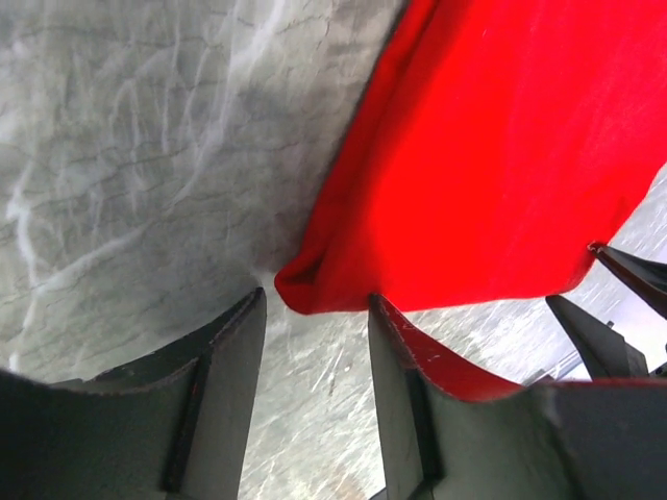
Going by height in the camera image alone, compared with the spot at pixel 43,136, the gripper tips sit lower.
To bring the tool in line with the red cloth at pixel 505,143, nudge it right.
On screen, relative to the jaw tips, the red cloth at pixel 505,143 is higher.
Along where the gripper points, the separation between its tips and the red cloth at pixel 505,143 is 5.7 centimetres.
